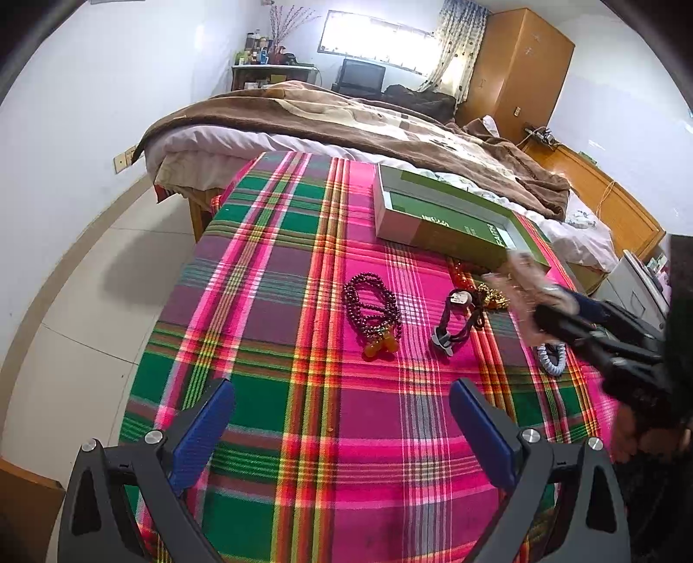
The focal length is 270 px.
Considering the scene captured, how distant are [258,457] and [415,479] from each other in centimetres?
9.0

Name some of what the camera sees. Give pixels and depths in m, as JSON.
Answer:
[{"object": "pale-blue spiral hair coil", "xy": [552, 360], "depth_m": 0.212}, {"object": "small tag", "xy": [460, 297], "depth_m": 0.222}]

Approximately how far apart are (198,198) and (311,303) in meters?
0.595

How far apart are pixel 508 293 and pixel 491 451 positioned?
4.46 inches

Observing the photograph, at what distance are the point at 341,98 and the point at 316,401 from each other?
1413 mm

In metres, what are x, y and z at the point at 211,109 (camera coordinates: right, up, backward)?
(-0.365, 0.534, -0.520)

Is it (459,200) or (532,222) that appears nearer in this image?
(459,200)

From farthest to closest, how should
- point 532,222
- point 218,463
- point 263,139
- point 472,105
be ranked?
point 472,105
point 263,139
point 532,222
point 218,463

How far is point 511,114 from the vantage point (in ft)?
4.664

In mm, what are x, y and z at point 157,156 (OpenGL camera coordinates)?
(-498, 392, -502)

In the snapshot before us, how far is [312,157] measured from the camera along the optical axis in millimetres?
396

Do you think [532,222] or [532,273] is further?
[532,222]

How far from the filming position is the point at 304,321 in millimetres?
185

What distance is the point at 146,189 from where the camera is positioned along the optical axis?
110.3cm

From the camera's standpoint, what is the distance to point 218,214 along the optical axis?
248 mm

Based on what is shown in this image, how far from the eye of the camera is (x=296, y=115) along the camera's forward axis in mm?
707

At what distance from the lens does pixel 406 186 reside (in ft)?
1.180

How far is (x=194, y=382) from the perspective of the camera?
137mm
